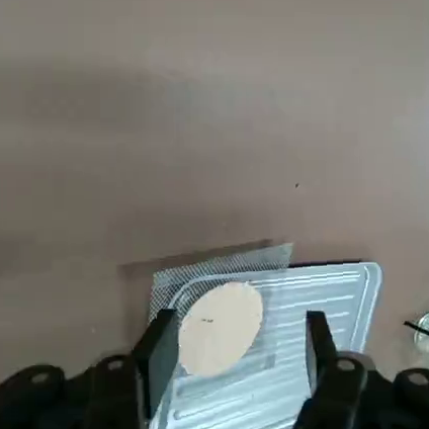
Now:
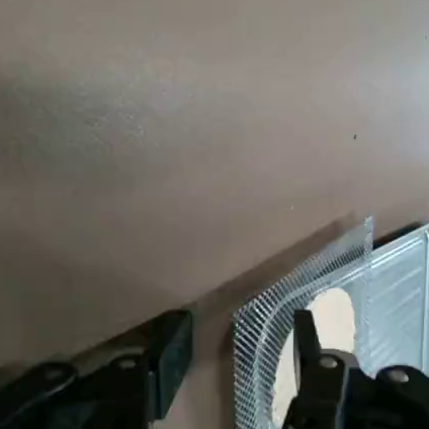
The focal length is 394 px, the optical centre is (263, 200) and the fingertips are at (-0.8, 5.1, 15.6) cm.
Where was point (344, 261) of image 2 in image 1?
[259, 269]
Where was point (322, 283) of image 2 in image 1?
[232, 278]
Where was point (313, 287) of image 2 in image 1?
[223, 278]
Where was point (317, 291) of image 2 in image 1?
[226, 281]
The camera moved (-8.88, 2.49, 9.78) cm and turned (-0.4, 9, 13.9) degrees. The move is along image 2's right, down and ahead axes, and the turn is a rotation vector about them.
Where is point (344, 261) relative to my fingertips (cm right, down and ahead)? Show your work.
Match in image 1: (259, 269)
Lens distortion: small
Corrected for the turn = (259, 269) rotated by (0.4, -9, -13.9) degrees = (214, 273)
Parallax in x = 214 - 344 = -130 px
Pixels from centre = 214 - 263 = -49 px
Depth = (focal length · move right - pixels from centre · move ahead) / parallax = (394 · (-8.88) - (-49) · 9.78) / (-130) = (-3498.72 - (-479.22)) / (-130) = -3019.5 / (-130) = 23.2 cm
Right of the camera = (x - centre x) · depth / focal length = (344 - 263) · 23.2 / 394 = 4.8 cm
Down from the camera = (y - centre y) · depth / focal length = (261 - 200) · 23.2 / 394 = 3.6 cm
From the fingertips = (right, down, depth) - fingertips = (4.8, 3.6, 23.2) - (-0.8, 5.1, 15.6) = (5.6, -1.5, 7.6) cm
Is that point where the fingertips would close? no
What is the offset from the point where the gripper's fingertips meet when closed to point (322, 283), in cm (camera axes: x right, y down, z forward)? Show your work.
Match in image 1: (232, 278)
Lens distortion: small
Corrected for the turn = (232, 278) rotated by (0.4, -9, -13.9) degrees = (189, 290)
Parallax in x = 189 - 322 = -133 px
Pixels from centre = 189 - 263 = -74 px
Depth = (focal length · move right - pixels from centre · move ahead) / parallax = (394 · (-8.88) - (-74) · 9.78) / (-133) = (-3498.72 - (-723.72)) / (-133) = -2775 / (-133) = 20.9 cm
Right of the camera = (x - centre x) · depth / focal length = (322 - 263) · 20.9 / 394 = 3.1 cm
Down from the camera = (y - centre y) · depth / focal length = (283 - 200) · 20.9 / 394 = 4.4 cm
From the fingertips = (right, down, depth) - fingertips = (3.1, 4.4, 20.9) - (-0.8, 5.1, 15.6) = (3.9, -0.7, 5.3) cm
Is that point where the fingertips would close? no
